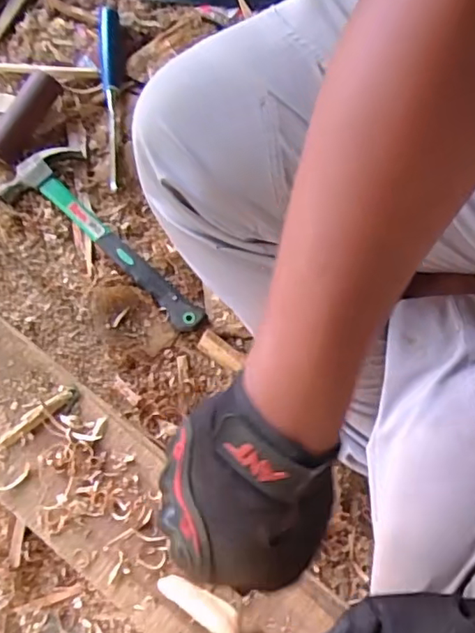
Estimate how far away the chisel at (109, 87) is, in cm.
64.5
